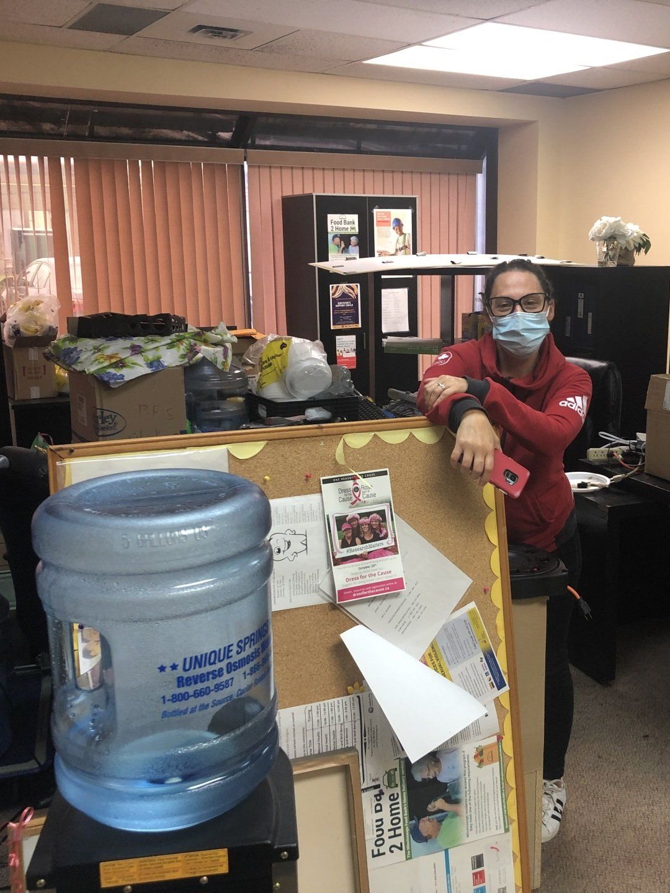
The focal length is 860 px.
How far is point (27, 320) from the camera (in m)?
3.838
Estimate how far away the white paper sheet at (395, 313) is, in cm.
566.4
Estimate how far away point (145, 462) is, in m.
1.386
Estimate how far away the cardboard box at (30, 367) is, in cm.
384.0
